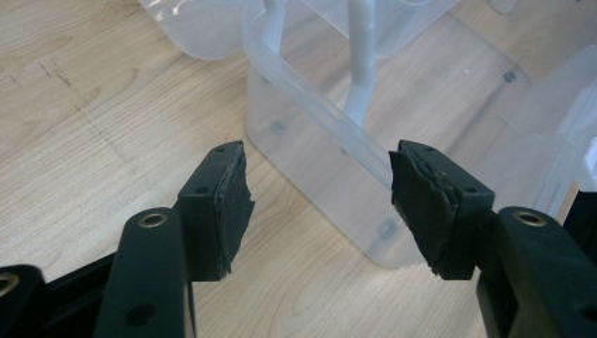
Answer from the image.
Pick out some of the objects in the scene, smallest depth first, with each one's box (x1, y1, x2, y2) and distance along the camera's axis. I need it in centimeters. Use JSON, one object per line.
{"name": "clear plastic container", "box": [242, 0, 597, 268], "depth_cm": 14.4}
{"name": "clear plastic container", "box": [139, 0, 244, 59], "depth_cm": 28.3}

